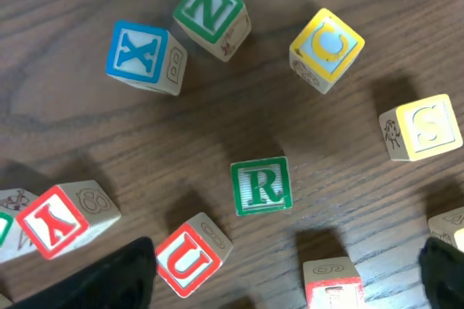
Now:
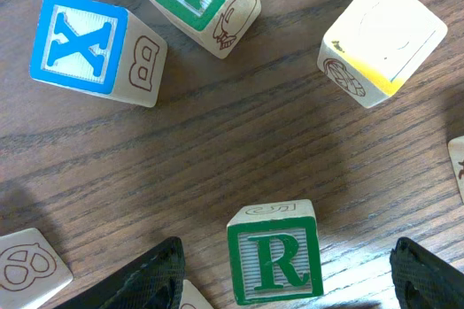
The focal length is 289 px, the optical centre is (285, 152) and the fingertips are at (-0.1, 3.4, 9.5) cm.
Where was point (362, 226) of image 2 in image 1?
[322, 174]
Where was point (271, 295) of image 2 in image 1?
[259, 207]
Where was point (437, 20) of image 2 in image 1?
[358, 36]
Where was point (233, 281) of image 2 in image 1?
[235, 200]
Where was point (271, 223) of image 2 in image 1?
[258, 162]
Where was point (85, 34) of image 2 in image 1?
[141, 47]
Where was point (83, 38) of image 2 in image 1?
[139, 49]
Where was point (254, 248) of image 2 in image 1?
[248, 178]
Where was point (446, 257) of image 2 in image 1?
[379, 195]
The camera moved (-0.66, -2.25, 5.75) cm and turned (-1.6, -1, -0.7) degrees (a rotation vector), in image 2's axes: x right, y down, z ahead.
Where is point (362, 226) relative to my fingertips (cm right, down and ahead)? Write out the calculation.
Match in image 1: (322, 174)
Lens distortion: small
With the camera's turn undone = (322, 174) rotated by (1.6, 1, 0.7) degrees = (327, 166)
Disparity in y = 166 - 226 = -60 px
Pixels from centre = 166 - 152 = 14 px
Depth = (focal length * move down - pixels from centre * move ahead) / disparity = (289 * (-2.25) - 14 * 5.75) / (-60) = (-650.25 - 80.5) / (-60) = -730.75 / (-60) = 12.2 cm
Right of the camera = (x - centre x) * depth / focal length = (362 - 285) * 12.2 / 289 = 3.3 cm
Down from the camera = (y - centre y) * depth / focal length = (226 - 152) * 12.2 / 289 = 3.1 cm
From the fingertips = (right, down, depth) - fingertips = (3.3, 3.1, 12.2) - (-0.1, 3.4, 9.5) = (3.4, -0.3, 2.7) cm
Would the fingertips close on that exact spot? no
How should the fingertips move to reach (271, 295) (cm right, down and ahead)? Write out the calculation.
Match in image 1: (259, 207)
Lens distortion: small
With the camera's turn undone = (259, 207) rotated by (1.6, 1, 0.7) degrees = (264, 198)
Disparity in y = 198 - 295 = -97 px
Pixels from centre = 198 - 152 = 46 px
Depth = (focal length * move down - pixels from centre * move ahead) / disparity = (289 * (-2.25) - 46 * 5.75) / (-97) = (-650.25 - 264.5) / (-97) = -914.75 / (-97) = 9.4 cm
Right of the camera = (x - centre x) * depth / focal length = (271 - 285) * 9.4 / 289 = -0.5 cm
Down from the camera = (y - centre y) * depth / focal length = (295 - 152) * 9.4 / 289 = 4.7 cm
From the fingertips = (right, down, depth) - fingertips = (-0.5, 4.7, 9.4) - (-0.1, 3.4, 9.5) = (-0.4, 1.3, -0.1) cm
Would the fingertips close on that exact spot? maybe
